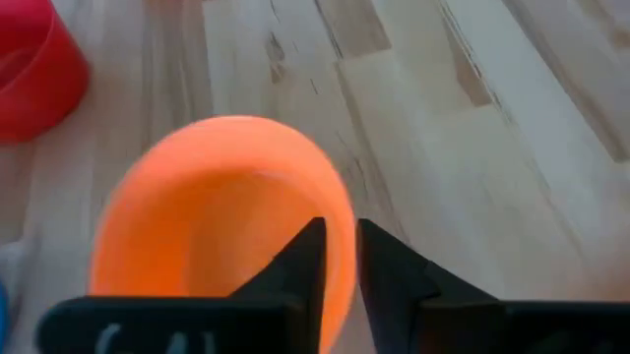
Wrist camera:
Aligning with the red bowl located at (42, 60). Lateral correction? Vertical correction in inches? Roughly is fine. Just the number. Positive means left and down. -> [7, -2]
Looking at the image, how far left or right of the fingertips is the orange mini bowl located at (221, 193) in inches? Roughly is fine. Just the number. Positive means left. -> 2
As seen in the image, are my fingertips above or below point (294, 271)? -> above
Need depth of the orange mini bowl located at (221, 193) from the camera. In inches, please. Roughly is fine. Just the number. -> 5
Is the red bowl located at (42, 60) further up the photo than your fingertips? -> yes
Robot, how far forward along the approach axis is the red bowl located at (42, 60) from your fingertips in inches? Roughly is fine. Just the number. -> 4
